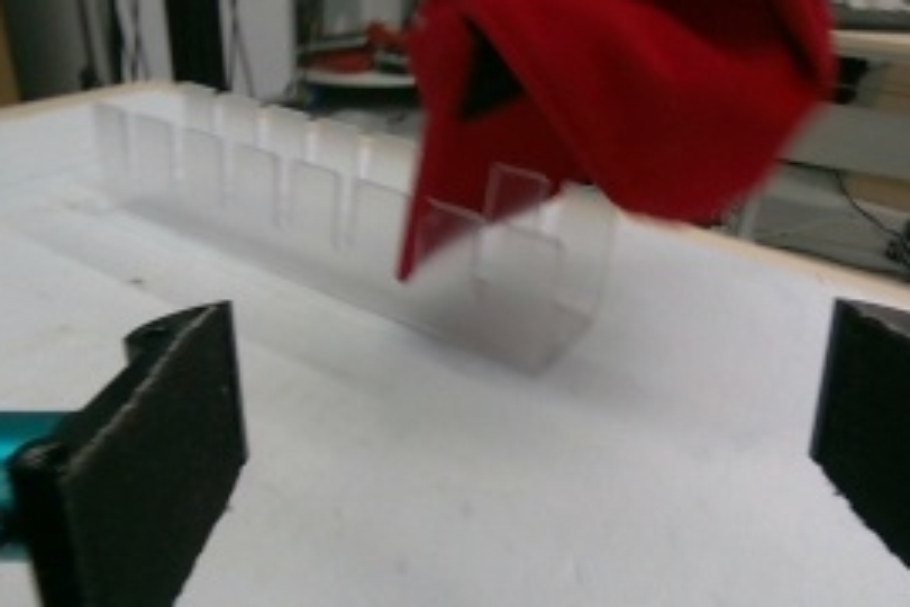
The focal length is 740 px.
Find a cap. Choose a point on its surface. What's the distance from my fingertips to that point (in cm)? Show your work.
Where the fingertips would meet: pixel (508, 355), depth ~ 11.2 cm
Cap: pixel (631, 45), depth ~ 22.6 cm
Ahead = object depth - fingertip depth = 22.6 - 11.2 = 11.4 cm
Right of the fingertips ~ 4.7 cm
Down from the fingertips ~ -8.9 cm
Straight-line distance = sqrt(ahead**2 + right**2 + down**2) = sqrt(11.4**2 + 4.7**2 + (-8.9)**2) = 15.2 cm
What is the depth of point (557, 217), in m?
0.35
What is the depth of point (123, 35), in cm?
131.4
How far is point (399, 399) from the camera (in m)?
0.30
